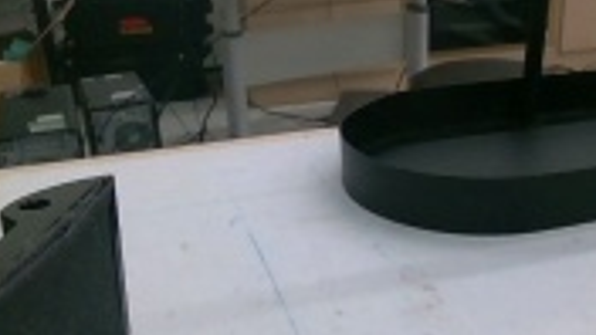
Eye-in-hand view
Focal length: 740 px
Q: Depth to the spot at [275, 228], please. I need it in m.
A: 0.377m
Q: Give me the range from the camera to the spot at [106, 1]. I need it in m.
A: 2.685m
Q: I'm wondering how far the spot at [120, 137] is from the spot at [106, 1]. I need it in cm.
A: 109.3cm
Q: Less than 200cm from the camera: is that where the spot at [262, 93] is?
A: nope
